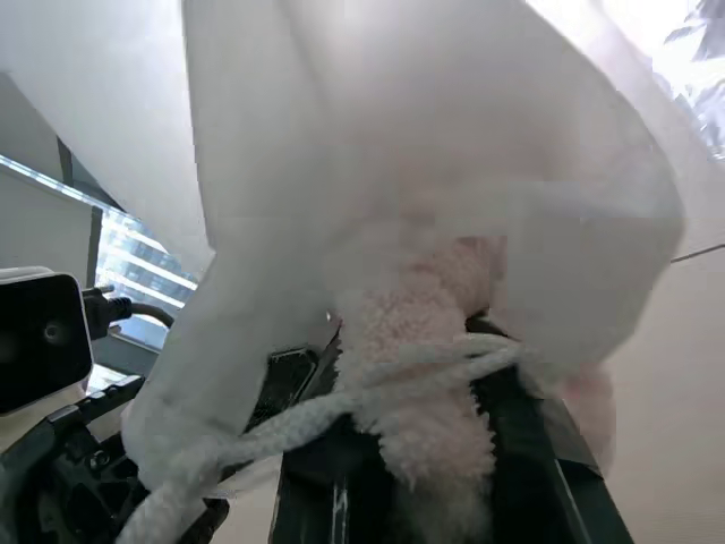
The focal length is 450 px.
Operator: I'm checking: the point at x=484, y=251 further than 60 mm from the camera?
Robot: yep
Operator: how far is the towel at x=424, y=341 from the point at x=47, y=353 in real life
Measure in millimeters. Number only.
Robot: 151
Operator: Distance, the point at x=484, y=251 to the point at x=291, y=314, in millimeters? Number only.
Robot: 48
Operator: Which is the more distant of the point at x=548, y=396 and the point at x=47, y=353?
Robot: point at x=47, y=353
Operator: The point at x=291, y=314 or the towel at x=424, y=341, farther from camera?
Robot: point at x=291, y=314
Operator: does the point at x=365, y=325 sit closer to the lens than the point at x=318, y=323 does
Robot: yep
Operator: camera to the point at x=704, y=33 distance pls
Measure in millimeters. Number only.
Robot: 193
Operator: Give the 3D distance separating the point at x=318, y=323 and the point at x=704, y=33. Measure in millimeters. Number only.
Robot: 216
